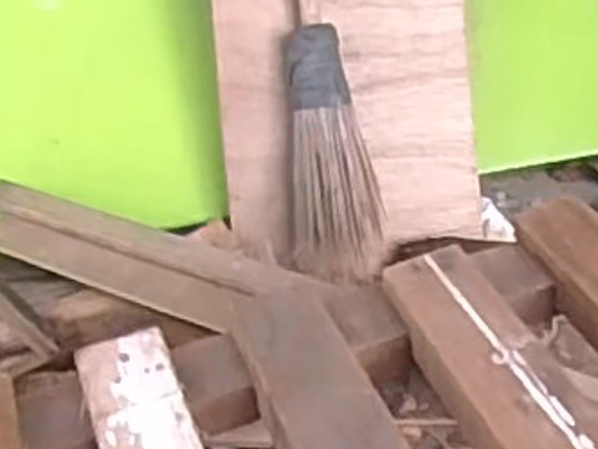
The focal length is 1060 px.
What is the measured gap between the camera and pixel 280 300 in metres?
0.70

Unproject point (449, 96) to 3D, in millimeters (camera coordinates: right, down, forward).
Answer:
(195, -167, 1365)

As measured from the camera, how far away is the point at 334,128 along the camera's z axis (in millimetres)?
1257

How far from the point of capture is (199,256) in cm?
125.5

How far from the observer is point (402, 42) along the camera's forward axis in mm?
1343

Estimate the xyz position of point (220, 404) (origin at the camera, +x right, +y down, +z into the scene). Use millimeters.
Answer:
(-47, 108, 654)

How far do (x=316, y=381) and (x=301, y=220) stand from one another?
65.7 cm

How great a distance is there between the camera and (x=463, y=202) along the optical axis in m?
1.37

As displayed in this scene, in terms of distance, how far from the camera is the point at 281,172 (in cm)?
133.7

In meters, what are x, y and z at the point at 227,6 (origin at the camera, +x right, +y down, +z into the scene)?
(-0.089, -0.275, 1.315)

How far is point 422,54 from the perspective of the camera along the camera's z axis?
53.24 inches

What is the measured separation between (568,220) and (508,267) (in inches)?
2.17

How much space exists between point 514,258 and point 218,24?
2.248ft

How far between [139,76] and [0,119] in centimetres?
19.2

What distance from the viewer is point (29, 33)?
1420 millimetres

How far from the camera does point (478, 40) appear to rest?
5.026 ft
